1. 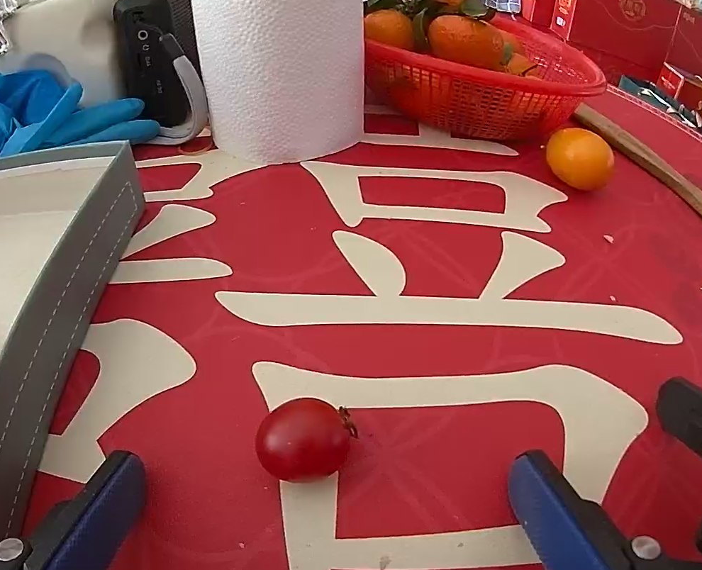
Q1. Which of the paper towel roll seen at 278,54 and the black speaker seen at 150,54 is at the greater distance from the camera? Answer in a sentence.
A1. Between the paper towel roll seen at 278,54 and the black speaker seen at 150,54, the object deeper in the scene is the black speaker.

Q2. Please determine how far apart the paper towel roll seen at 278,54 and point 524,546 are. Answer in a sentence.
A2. distance from the paper towel roll seen at 278,54 to point 524,546 is roughly 19.8 cm

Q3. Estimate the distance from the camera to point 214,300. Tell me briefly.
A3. The camera sees point 214,300 at a depth of 14.7 cm.

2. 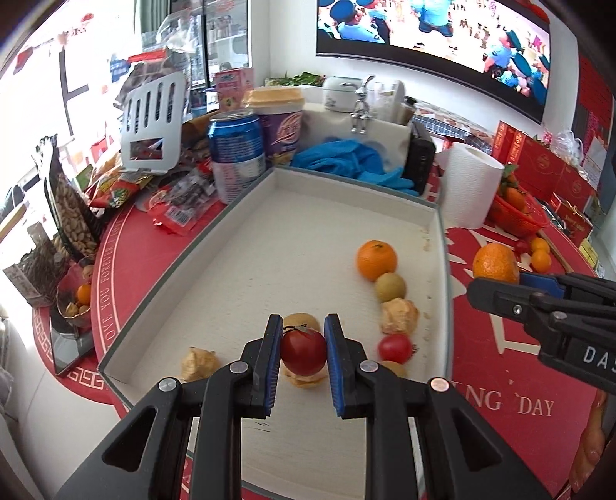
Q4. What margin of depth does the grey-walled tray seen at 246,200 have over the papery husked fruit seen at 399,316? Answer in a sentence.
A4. From the camera, the grey-walled tray seen at 246,200 is more distant than the papery husked fruit seen at 399,316 by 9.2 cm.

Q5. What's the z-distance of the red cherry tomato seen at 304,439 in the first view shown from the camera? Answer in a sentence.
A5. The estimated depth of the red cherry tomato seen at 304,439 in the first view shown from the camera is 9.7 cm.

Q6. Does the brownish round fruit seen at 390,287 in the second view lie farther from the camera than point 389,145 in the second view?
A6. no

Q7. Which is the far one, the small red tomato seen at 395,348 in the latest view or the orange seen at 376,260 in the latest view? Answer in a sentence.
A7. Depth comparison of the small red tomato seen at 395,348 in the latest view and the orange seen at 376,260 in the latest view: the farther is the orange.

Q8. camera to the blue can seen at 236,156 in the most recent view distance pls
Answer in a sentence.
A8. The blue can seen at 236,156 in the most recent view appears at a camera distance of 22.8 cm.

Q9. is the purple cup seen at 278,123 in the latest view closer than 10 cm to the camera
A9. no

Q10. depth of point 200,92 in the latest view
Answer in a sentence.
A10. Looking through the camera, point 200,92 in the latest view is about 162.9 cm away.

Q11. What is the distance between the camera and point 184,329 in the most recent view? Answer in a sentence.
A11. By my estimate, point 184,329 in the most recent view is 16.3 cm from the camera.

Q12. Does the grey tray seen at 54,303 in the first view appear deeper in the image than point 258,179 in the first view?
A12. no

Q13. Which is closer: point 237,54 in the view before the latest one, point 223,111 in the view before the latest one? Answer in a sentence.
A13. Between point 237,54 in the view before the latest one and point 223,111 in the view before the latest one, the one more in the foreground is point 237,54 in the view before the latest one.

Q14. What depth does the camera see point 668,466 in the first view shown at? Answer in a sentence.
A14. Along the camera's viewing axis, point 668,466 in the first view shown is 11.0 cm out.

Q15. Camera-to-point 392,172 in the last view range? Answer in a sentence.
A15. In camera coordinates, point 392,172 in the last view has a depth of 26.8 cm.

